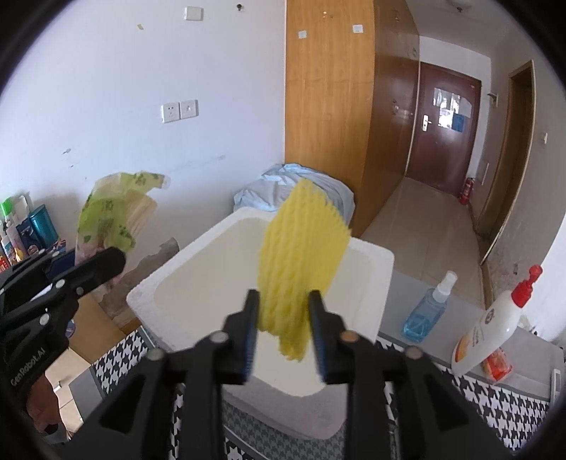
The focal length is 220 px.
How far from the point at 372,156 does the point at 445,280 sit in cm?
123.5

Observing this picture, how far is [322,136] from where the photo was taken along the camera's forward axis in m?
1.231

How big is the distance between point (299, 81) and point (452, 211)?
8.325 feet

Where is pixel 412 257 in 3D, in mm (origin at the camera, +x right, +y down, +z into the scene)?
(1065, 136, 1565)

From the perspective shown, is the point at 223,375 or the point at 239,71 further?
the point at 239,71

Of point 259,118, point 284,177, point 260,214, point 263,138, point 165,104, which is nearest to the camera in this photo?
point 260,214

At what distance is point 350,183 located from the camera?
4.189ft

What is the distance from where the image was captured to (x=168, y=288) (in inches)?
6.35

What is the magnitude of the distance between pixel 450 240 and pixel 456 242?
0.092m

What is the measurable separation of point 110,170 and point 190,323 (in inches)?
32.84

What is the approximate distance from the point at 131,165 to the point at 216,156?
45.9cm

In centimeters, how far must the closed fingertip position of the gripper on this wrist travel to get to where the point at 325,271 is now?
3.0

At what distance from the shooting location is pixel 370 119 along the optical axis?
991mm

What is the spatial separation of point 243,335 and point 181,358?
0.090 ft

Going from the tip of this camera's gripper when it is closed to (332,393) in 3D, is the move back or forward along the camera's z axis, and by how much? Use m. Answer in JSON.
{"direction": "back", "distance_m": 0.035}

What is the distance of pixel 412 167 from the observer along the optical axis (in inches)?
116.84

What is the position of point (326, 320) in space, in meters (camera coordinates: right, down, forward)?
(0.019, 0.036, 0.091)

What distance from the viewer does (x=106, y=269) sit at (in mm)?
98

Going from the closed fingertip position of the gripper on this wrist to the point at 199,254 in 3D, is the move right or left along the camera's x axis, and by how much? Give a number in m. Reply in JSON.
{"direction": "left", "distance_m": 0.079}

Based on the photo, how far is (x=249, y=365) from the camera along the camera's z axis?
0.070 meters

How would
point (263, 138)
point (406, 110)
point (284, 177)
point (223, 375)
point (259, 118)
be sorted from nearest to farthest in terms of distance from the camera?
point (223, 375), point (259, 118), point (263, 138), point (284, 177), point (406, 110)

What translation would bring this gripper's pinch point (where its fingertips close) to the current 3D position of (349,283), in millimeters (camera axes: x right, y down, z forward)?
(66, 7, 81)

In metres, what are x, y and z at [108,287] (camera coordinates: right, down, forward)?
(-0.115, 0.030, 0.105)

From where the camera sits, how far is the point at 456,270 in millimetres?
1404

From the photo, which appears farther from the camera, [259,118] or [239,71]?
[259,118]

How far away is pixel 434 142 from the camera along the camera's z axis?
2510 mm
